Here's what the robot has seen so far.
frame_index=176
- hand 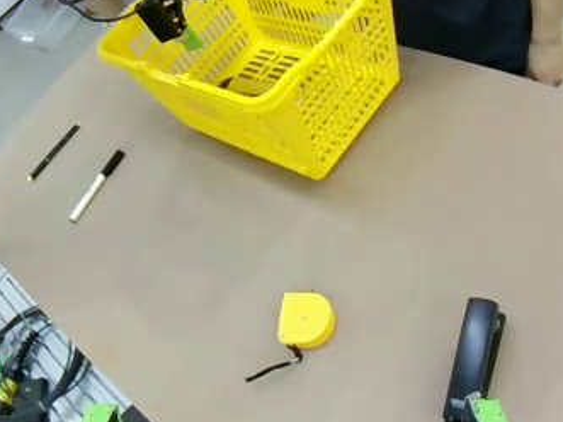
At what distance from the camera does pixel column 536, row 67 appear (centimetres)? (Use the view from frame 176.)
Around 98.7 centimetres.
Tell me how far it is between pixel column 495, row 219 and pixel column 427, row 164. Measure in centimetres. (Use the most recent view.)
approx 11.5 centimetres
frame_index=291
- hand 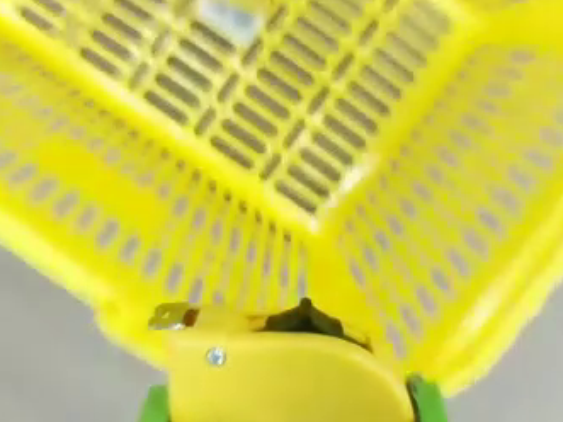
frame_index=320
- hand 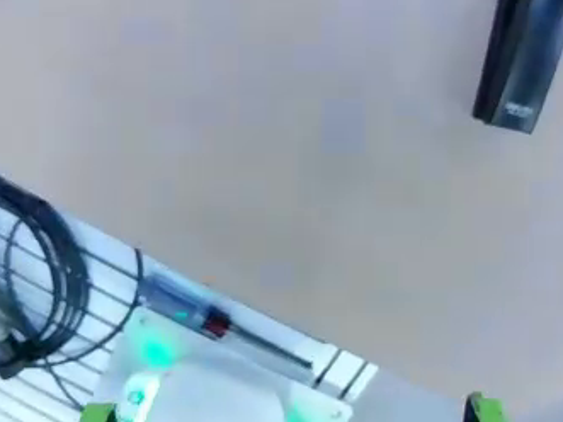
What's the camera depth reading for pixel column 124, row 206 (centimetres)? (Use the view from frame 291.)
Approximately 30.0 centimetres.
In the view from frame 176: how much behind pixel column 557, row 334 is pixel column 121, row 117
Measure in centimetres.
47.3 centimetres behind.
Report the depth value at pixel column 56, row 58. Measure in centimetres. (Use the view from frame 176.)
I'd say 317.5 centimetres.
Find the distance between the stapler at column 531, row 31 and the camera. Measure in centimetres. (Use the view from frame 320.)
Roughly 30.2 centimetres from the viewpoint.
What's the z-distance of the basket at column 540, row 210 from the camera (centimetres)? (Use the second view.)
I'd say 24.9 centimetres.
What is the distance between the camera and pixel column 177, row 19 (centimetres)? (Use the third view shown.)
Roughly 35.6 centimetres from the viewpoint.
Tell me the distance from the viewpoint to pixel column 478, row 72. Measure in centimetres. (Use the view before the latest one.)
36.0 centimetres or so.
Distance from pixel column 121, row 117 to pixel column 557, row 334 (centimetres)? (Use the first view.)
About 76.7 centimetres.
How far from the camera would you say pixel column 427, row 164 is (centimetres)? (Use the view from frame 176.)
I'd estimate 71.6 centimetres.
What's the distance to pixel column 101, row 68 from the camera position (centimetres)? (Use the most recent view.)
Roughly 36.8 centimetres from the viewpoint.
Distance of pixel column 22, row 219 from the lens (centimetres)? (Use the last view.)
The camera is 54.3 centimetres from pixel column 22, row 219.
